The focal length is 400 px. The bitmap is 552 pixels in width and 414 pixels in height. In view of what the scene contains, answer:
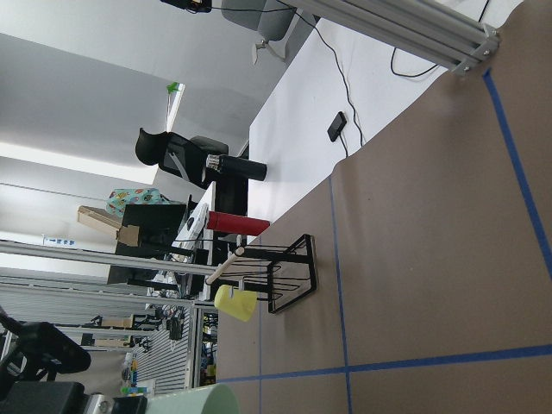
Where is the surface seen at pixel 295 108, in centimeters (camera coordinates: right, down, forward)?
(6.8, -34.1, 139.8)

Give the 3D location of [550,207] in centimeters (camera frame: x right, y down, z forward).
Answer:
(29.6, 0.2, 42.8)

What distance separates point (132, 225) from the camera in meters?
2.231

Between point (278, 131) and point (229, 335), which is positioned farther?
point (278, 131)

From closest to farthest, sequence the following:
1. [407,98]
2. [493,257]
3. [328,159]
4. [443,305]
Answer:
[493,257]
[443,305]
[407,98]
[328,159]

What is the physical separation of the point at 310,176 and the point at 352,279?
508 millimetres

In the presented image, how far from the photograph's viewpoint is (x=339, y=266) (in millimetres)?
790

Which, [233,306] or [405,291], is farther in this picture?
[233,306]

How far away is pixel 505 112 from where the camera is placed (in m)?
0.498

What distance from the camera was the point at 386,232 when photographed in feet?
2.211

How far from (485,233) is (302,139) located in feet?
2.815

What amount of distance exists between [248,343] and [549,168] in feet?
3.053

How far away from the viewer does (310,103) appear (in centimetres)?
129.1

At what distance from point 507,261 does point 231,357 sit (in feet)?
3.313

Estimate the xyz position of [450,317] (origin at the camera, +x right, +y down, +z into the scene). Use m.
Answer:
(0.230, 0.149, 0.525)

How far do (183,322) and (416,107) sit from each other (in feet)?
5.993

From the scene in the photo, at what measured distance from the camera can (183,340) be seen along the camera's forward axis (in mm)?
2082

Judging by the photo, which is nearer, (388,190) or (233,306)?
(388,190)

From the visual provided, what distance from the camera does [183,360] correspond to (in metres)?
2.031

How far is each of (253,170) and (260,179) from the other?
0.054 metres

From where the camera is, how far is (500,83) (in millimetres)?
512

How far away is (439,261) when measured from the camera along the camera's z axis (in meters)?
0.557

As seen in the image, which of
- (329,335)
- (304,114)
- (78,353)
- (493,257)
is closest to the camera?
(78,353)
